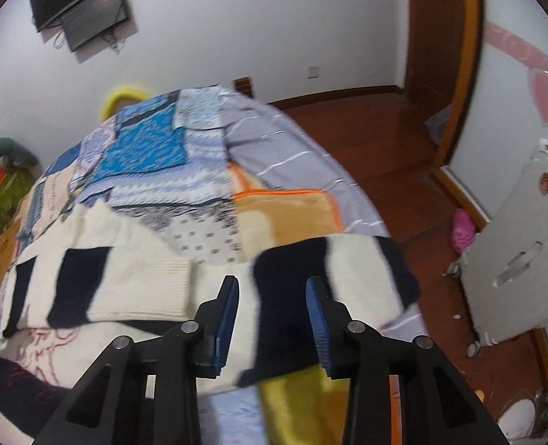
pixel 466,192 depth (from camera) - 79.1 cm
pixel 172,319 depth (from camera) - 20.7 cm
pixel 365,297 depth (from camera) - 23.9 cm
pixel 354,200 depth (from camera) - 35.5 cm
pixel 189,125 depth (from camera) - 46.7 cm
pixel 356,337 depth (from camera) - 7.0 cm
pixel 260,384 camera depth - 19.8 cm
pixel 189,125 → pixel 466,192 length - 112.6 cm
